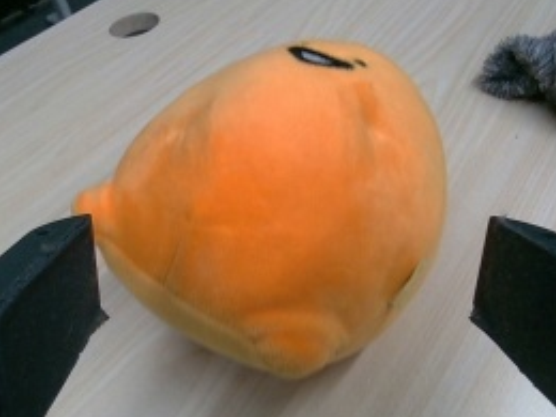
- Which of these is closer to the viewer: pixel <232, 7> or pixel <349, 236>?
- Pixel <349, 236>.
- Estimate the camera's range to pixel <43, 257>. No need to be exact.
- About 75mm.
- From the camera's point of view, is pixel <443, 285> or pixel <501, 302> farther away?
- Pixel <443, 285>.
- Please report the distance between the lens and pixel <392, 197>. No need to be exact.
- About 122mm.
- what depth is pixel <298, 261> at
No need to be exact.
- About 103mm.
